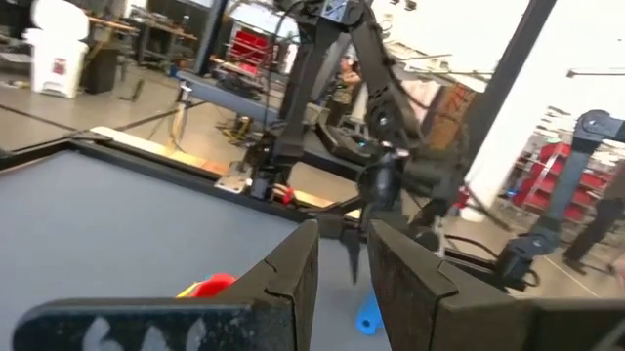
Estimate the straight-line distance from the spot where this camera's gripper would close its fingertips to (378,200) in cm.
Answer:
35.4

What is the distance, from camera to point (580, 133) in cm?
64.2

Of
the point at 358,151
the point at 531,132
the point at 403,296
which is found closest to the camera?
the point at 403,296

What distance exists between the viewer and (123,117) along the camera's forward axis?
329.2cm

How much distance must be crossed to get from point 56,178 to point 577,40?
4568 millimetres

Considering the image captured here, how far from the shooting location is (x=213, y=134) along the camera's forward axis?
3584mm

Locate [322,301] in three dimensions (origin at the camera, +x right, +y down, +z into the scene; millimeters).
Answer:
(10, 172, 440)

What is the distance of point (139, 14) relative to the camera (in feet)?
14.652

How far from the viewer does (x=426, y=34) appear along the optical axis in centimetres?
417.9

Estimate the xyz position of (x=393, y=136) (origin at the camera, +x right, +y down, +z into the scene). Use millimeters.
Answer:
(108, -59, 440)

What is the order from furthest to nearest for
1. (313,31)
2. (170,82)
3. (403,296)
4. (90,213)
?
(170,82) → (313,31) → (90,213) → (403,296)

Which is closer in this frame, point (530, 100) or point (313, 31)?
point (313, 31)

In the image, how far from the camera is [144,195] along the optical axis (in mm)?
529

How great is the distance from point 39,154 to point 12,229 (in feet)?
0.707

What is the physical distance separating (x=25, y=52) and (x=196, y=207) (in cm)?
416.1

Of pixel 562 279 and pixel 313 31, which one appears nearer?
pixel 313 31

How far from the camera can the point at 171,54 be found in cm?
471.5

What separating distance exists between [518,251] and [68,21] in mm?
4178

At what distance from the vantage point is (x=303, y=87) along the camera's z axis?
0.577 meters

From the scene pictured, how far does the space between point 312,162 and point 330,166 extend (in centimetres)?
5.8

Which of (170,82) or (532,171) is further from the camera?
(170,82)

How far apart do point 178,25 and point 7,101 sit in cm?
256.3

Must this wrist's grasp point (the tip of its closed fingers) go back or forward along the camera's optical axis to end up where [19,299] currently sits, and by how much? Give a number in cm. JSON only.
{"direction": "forward", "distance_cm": 18.0}

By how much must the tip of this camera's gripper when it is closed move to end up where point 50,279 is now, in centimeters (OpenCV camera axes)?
(-28.1, 8.4, 21.0)

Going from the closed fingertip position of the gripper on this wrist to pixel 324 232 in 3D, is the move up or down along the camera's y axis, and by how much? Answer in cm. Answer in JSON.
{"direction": "down", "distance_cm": 6.0}

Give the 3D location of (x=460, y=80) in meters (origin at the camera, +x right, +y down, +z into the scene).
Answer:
(1.924, -1.300, 4.168)

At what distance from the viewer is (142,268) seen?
1.241ft
